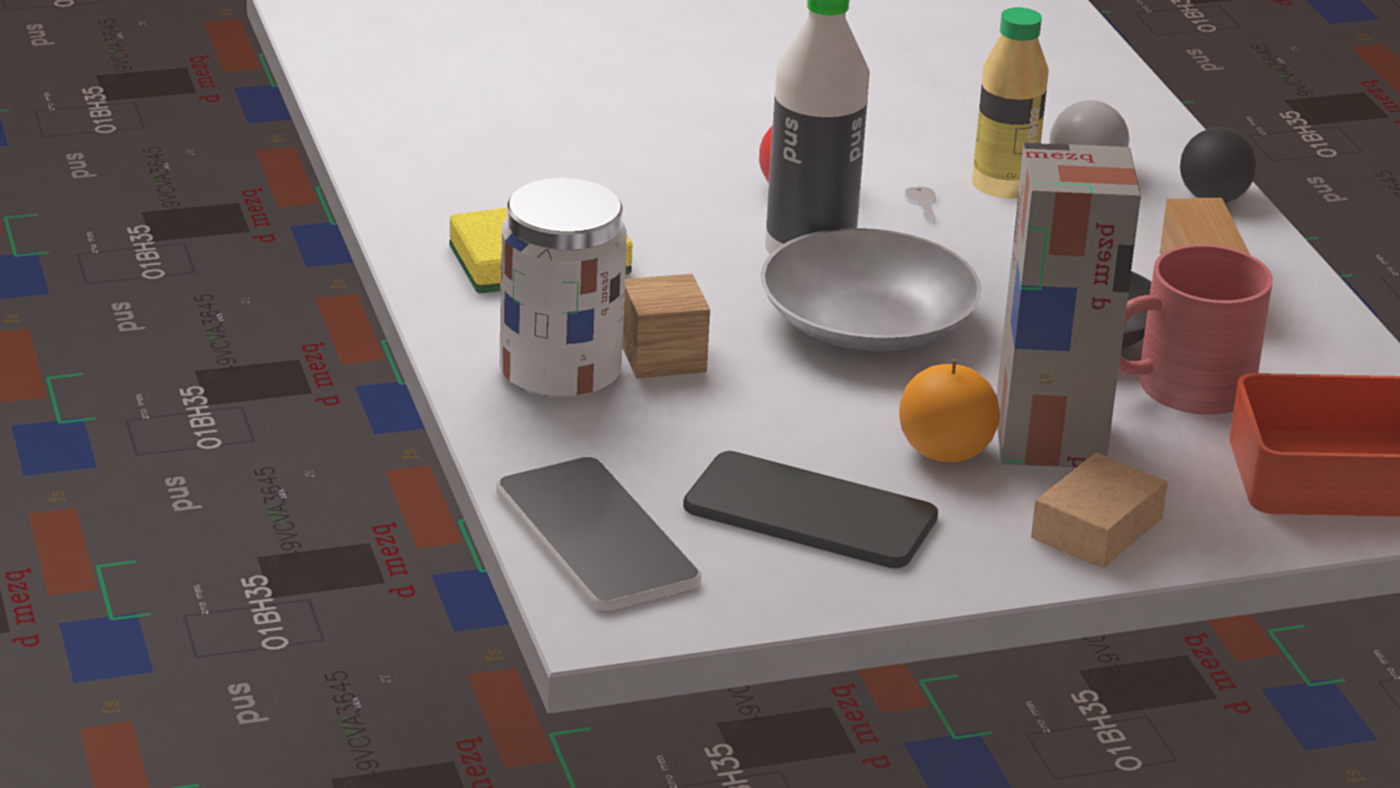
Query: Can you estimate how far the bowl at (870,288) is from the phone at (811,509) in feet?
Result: 1.0 feet.
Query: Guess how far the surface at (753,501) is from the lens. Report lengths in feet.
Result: 7.1 feet.
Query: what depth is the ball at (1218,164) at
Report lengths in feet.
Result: 8.3 feet.
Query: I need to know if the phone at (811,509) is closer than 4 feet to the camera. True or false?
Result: False.
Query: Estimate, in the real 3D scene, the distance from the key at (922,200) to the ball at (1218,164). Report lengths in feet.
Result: 0.7 feet.
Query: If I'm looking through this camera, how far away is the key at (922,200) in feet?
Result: 8.3 feet.
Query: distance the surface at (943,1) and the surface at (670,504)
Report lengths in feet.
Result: 2.6 feet.
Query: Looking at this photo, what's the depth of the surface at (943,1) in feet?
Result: 9.3 feet.
